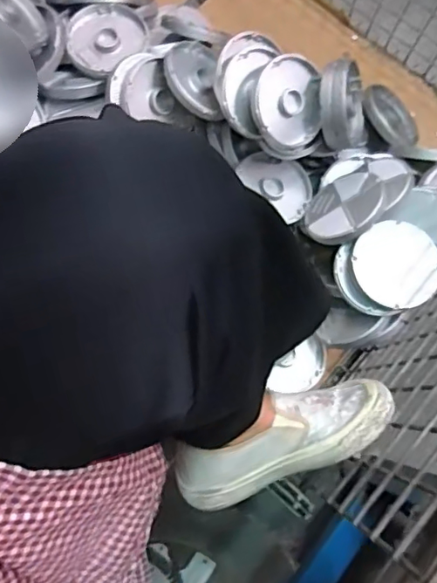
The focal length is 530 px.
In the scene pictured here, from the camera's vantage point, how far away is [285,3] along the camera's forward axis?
1.115m

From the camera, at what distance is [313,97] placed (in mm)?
889

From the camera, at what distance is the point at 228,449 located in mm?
520

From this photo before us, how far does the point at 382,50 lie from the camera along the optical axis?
1.087 metres

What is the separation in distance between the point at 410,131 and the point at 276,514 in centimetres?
78.8

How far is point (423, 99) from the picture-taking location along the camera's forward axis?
3.590 ft

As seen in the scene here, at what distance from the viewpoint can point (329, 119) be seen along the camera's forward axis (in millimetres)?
866

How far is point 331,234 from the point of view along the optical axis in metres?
0.853

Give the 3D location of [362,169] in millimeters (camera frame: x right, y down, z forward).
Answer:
(252, -214, 921)

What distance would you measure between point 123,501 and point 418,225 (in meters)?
0.673

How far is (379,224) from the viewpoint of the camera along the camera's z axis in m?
0.843

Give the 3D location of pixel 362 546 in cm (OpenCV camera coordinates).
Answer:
(23.6, 41.3, 88.2)

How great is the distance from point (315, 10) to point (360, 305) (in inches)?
26.34

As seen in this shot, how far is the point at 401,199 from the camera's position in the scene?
844mm

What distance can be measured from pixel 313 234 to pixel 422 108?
0.435 metres

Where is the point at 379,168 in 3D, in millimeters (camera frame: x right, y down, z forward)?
(277, -212, 902)
